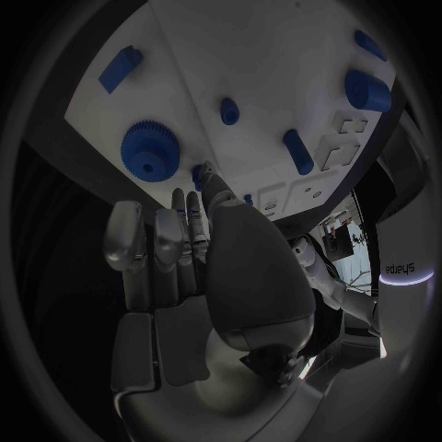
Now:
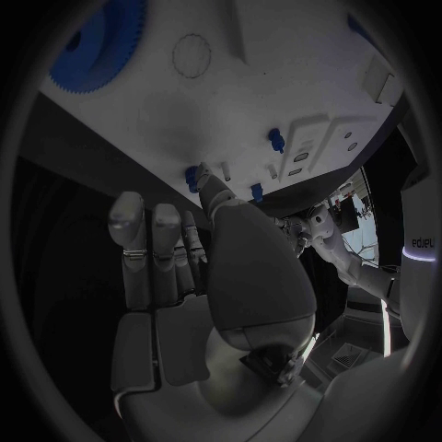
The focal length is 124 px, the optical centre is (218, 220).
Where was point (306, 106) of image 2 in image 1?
[266, 181]
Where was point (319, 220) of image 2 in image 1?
[298, 251]
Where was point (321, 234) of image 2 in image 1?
[302, 263]
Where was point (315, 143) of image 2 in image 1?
[279, 198]
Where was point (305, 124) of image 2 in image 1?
[266, 191]
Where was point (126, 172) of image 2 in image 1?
[154, 211]
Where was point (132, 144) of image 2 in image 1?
[163, 200]
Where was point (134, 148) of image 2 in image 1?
[164, 202]
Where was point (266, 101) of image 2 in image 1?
[238, 184]
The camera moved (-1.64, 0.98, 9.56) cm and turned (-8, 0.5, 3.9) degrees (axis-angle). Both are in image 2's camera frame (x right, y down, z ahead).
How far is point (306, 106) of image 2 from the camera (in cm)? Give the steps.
In image 1: (266, 181)
Lens distortion: too large to triangulate
Depth ≈ 8.5 cm
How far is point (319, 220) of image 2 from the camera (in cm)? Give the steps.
In image 1: (298, 251)
Lens distortion: too large to triangulate
Depth ≈ 29.7 cm
